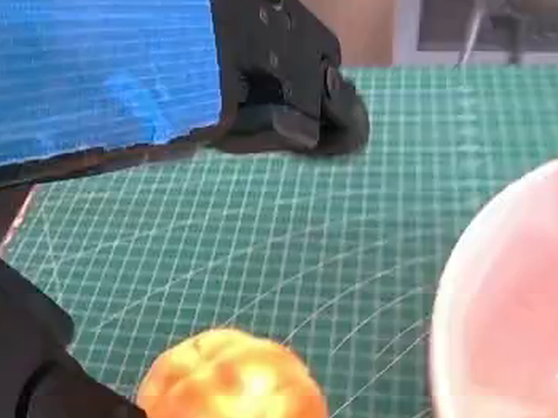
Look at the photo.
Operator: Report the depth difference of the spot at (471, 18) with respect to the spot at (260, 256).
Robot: Approx. 863 mm
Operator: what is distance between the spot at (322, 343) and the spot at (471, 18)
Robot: Approx. 1044 mm
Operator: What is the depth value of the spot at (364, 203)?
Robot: Approx. 355 mm
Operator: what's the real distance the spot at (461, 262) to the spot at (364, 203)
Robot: Approx. 159 mm
